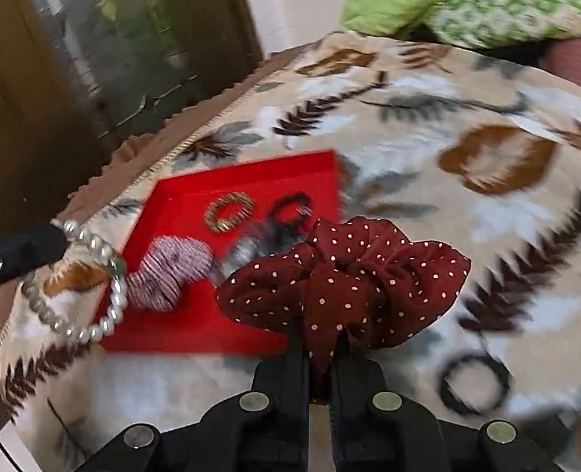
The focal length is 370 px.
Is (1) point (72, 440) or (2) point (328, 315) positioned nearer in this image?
(2) point (328, 315)

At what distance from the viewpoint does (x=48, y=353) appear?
329 mm

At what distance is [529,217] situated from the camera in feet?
1.05

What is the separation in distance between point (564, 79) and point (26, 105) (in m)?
1.03

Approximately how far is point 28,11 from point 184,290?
76.8 centimetres

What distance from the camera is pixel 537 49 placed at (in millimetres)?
426

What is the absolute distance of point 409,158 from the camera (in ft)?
1.39

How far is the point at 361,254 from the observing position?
125mm

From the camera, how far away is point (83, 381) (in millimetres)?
300

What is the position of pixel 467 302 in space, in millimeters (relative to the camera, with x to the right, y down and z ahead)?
(146, 55, 279)

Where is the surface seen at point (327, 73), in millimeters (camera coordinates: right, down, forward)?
(62, -283, 603)

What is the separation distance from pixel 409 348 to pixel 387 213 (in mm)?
154

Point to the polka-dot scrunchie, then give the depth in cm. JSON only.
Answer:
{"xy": [348, 279], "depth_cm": 11.1}

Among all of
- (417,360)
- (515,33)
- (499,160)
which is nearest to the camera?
(417,360)

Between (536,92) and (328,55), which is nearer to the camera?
(536,92)

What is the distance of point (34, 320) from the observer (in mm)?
366

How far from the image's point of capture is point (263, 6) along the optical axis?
0.99 metres

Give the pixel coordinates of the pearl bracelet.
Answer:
[101,297]

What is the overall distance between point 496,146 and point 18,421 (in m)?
0.63
